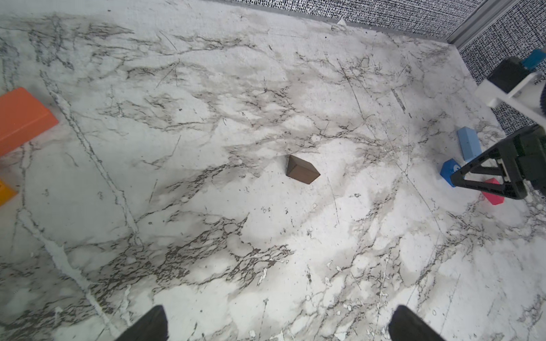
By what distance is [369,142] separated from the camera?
327 mm

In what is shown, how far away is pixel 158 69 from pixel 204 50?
0.204 ft

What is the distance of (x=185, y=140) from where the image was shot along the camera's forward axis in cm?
23.5

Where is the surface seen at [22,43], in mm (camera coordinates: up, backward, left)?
(105, -220, 223)

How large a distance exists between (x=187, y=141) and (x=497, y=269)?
451mm

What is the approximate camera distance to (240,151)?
0.25 m

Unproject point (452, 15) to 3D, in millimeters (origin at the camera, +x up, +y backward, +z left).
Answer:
(328, -537, -406)

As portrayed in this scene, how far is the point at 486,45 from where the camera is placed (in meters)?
0.56

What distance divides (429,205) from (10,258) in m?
0.43

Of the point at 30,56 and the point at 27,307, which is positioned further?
the point at 30,56

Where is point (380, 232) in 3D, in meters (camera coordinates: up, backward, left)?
(-0.071, -0.273, -0.131)

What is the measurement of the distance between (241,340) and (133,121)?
208 millimetres

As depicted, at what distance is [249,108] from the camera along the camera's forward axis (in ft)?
0.91

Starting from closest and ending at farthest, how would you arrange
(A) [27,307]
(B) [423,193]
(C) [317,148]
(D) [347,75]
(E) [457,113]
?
(A) [27,307] < (C) [317,148] < (B) [423,193] < (D) [347,75] < (E) [457,113]

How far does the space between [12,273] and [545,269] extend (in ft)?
2.18

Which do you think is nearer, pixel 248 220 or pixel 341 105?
pixel 248 220

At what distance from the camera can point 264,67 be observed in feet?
1.02

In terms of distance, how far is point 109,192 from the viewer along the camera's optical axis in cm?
19.5

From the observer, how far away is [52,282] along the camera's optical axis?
160 millimetres

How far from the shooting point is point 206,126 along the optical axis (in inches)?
9.81

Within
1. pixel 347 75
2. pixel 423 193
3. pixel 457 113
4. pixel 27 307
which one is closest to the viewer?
pixel 27 307

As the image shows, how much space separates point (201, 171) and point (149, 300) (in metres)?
0.11

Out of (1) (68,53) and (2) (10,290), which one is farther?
(1) (68,53)
